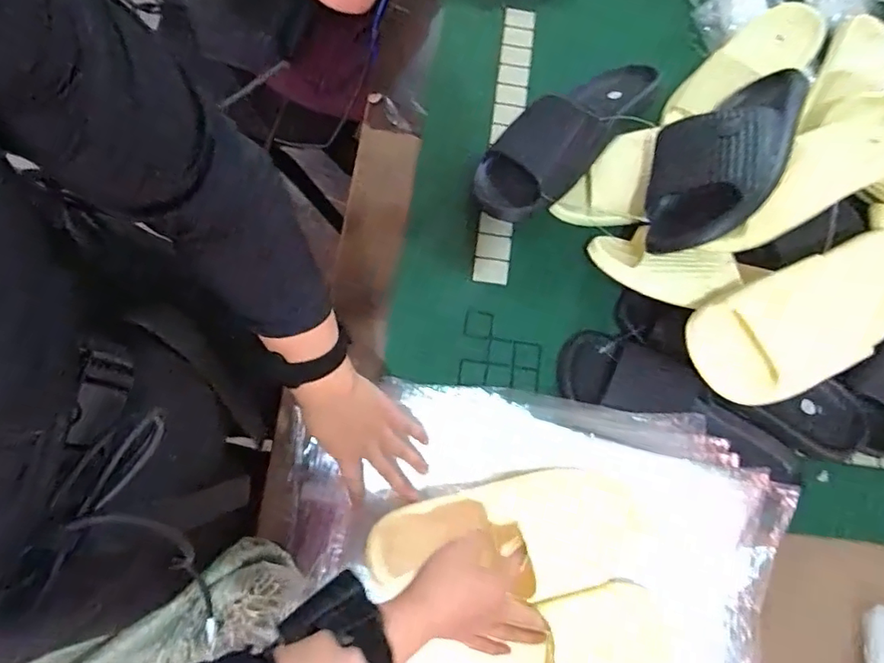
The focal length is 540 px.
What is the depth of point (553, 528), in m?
0.478
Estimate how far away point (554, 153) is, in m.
0.588
